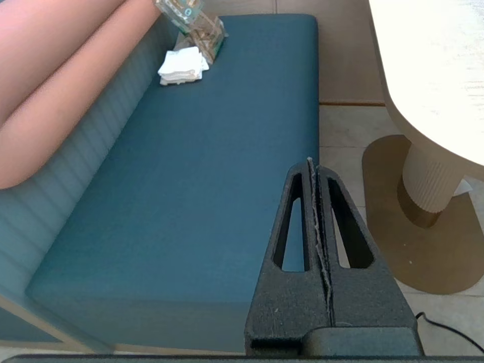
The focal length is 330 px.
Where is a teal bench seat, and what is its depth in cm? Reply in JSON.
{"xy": [146, 274], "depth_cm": 60.4}
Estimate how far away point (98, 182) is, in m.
0.759
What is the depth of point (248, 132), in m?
0.844
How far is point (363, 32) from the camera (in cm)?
139.6
